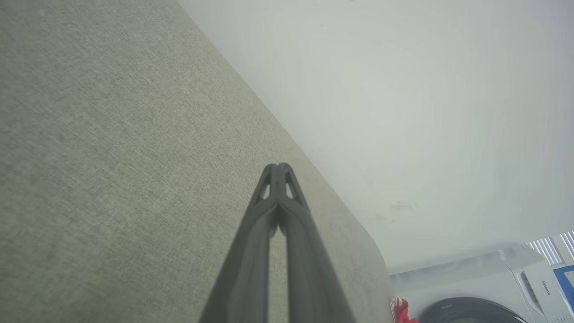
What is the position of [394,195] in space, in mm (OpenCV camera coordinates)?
(399, 158, 801)

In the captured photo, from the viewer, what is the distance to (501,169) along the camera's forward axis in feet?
2.27

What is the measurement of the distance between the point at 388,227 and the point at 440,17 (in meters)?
0.75

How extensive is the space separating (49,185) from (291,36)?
1.733 feet

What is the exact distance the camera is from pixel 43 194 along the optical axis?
0.12 meters

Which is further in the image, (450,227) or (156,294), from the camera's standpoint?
(450,227)

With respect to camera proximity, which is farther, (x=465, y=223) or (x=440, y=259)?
(x=440, y=259)

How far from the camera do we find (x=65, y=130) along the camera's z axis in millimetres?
139

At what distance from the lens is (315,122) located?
657mm

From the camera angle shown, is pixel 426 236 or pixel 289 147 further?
pixel 426 236

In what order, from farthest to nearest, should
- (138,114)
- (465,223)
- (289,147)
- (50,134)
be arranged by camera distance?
1. (465,223)
2. (289,147)
3. (138,114)
4. (50,134)

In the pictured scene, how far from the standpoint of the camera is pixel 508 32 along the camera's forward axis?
0.48 m

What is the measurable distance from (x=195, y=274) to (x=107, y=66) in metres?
0.19

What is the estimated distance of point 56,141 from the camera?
0.13 meters

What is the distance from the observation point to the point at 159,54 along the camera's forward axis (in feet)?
0.81

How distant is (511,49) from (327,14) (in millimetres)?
456

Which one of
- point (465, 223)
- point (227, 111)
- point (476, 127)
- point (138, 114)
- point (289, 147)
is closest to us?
point (138, 114)

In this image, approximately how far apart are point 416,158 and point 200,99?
2.255 feet

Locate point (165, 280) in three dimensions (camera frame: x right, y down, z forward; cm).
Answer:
(-8.4, 9.0, 15.1)

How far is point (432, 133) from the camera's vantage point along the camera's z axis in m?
0.65

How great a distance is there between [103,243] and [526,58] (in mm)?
850

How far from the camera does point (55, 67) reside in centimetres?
15.0

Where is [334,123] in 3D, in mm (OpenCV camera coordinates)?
(143, -88, 654)
